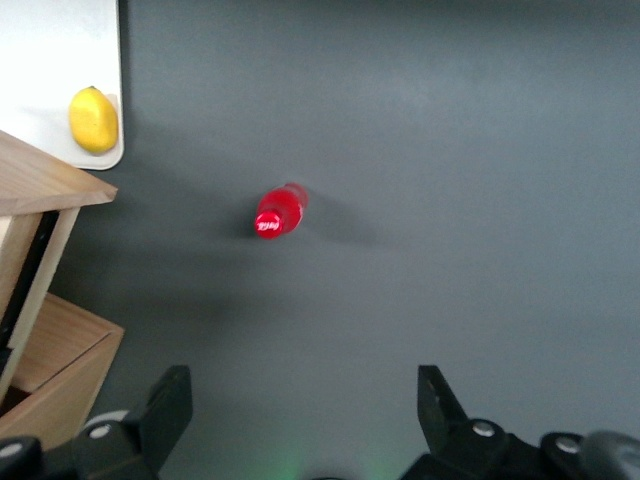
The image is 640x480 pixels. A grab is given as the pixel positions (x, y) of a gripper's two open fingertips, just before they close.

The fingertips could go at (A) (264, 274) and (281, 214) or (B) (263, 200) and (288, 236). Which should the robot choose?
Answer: B

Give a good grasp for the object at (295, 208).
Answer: [[256, 201], [298, 230]]

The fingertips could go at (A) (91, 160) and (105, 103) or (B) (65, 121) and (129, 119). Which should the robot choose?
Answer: B

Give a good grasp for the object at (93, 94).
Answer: [[66, 125], [129, 115]]

